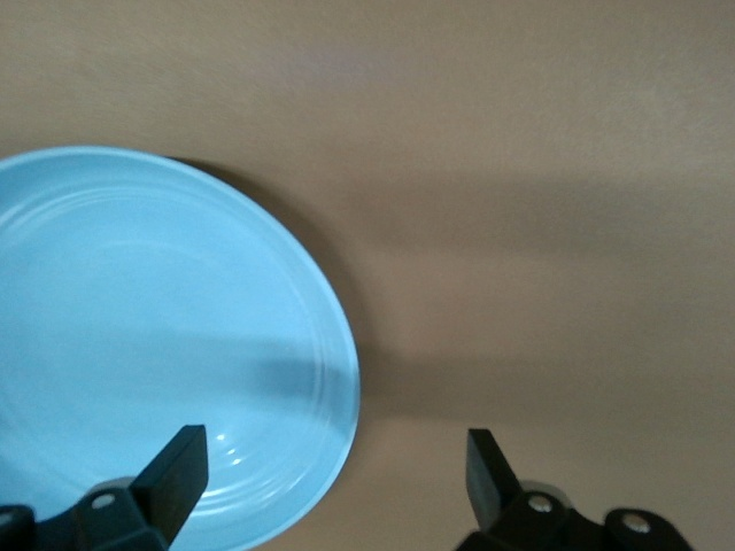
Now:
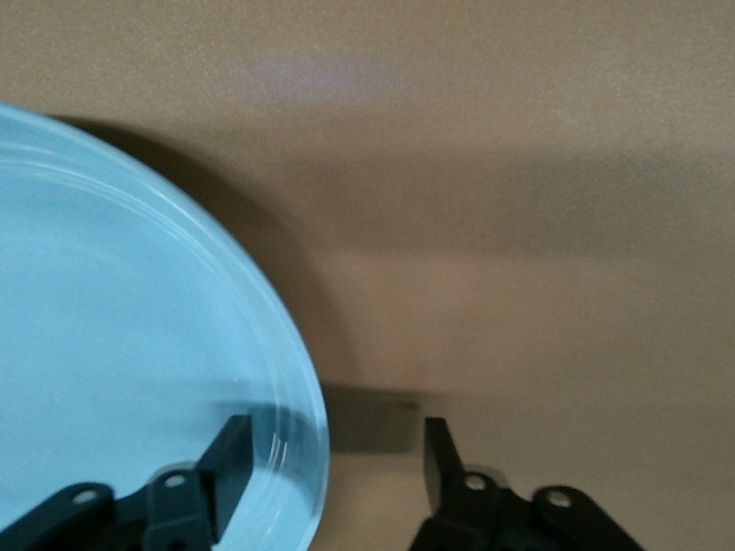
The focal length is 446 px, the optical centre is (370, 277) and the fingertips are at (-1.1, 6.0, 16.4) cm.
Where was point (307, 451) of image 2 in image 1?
[342, 399]
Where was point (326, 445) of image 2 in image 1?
[358, 393]
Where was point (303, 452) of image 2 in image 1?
[340, 400]
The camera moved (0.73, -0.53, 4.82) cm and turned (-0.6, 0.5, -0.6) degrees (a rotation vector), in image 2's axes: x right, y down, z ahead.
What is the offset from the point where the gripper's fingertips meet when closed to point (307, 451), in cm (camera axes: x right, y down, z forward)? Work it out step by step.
Same point in image 1: (342, 399)
Lens distortion: small
Without the rotation = (342, 399) rotated by (0.6, -0.5, 0.6) degrees = (337, 394)
Shift in y = 394 - 451 = -57 px
Pixels from centre = 394 - 277 = 117 px
Depth = (focal length * move down - pixels from centre * move ahead) / shift = (446 * (-0.53) - 117 * 4.82) / (-57) = (-236.38 - 563.94) / (-57) = -800.32 / (-57) = 14.0 cm
Right of the camera = (x - centre x) * depth / focal length = (307 - 370) * 14.0 / 446 = -2.0 cm
Down from the camera = (y - centre y) * depth / focal length = (451 - 277) * 14.0 / 446 = 5.5 cm
Offset = (right, down, depth) - fingertips = (-2.0, 5.5, 14.0) - (-1.1, 6.0, 16.4) = (-0.9, -0.5, -2.4) cm
Between the fingers? yes
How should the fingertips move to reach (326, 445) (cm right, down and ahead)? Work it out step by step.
Same point in image 1: (358, 393)
Lens distortion: small
Without the rotation = (358, 393) rotated by (0.6, -0.5, 0.6) degrees = (353, 388)
Shift in y = 388 - 445 = -57 px
Pixels from centre = 388 - 277 = 111 px
Depth = (focal length * move down - pixels from centre * move ahead) / shift = (446 * (-0.53) - 111 * 4.82) / (-57) = (-236.38 - 535.02) / (-57) = -771.4 / (-57) = 13.5 cm
Right of the camera = (x - centre x) * depth / focal length = (326 - 370) * 13.5 / 446 = -1.3 cm
Down from the camera = (y - centre y) * depth / focal length = (445 - 277) * 13.5 / 446 = 5.1 cm
Offset = (right, down, depth) - fingertips = (-1.3, 5.1, 13.5) - (-1.1, 6.0, 16.4) = (-0.2, -0.9, -2.9) cm
Between the fingers? maybe
